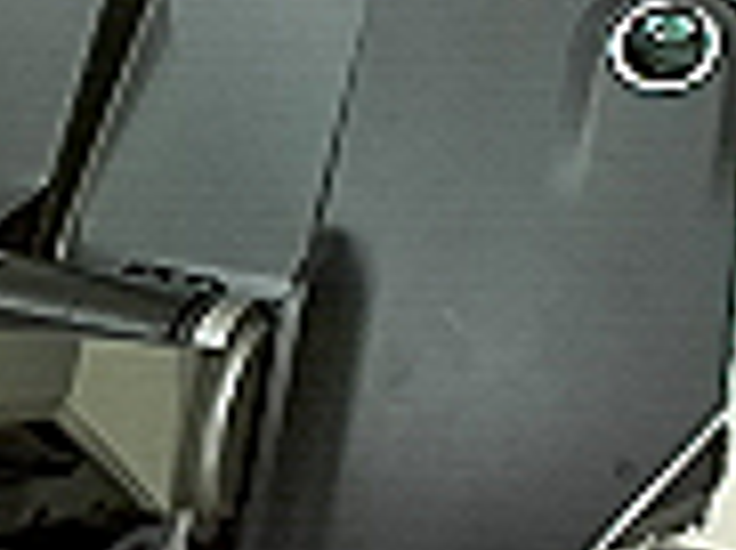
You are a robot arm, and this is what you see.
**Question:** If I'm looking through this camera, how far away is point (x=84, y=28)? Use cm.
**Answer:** approximately 49.9 centimeters

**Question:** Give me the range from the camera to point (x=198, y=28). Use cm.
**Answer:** approximately 51.8 centimeters

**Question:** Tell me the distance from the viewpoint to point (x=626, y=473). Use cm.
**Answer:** approximately 38.5 centimeters

